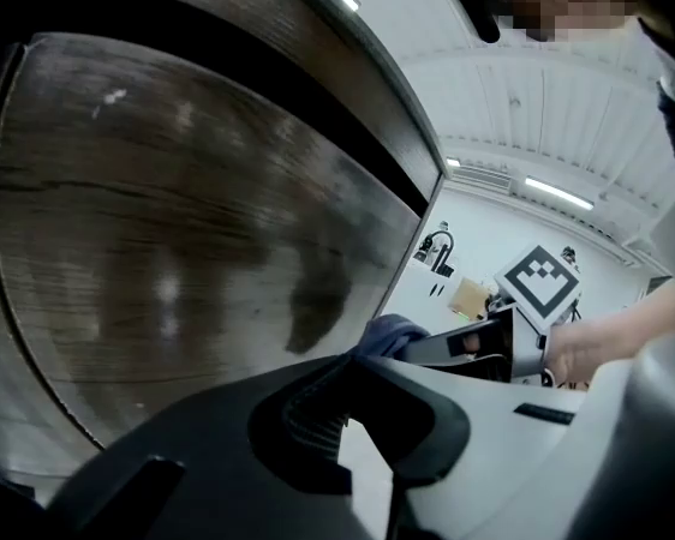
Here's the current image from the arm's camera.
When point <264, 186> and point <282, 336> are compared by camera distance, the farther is point <282, 336>.
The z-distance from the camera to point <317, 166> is 117 millimeters.
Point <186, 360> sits 113 millimeters from the camera.
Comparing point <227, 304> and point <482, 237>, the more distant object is point <482, 237>.
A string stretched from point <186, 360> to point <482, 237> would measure 4505 millimeters.
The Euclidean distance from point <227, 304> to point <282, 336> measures 70 millimeters.
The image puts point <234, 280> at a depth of 116 millimeters.
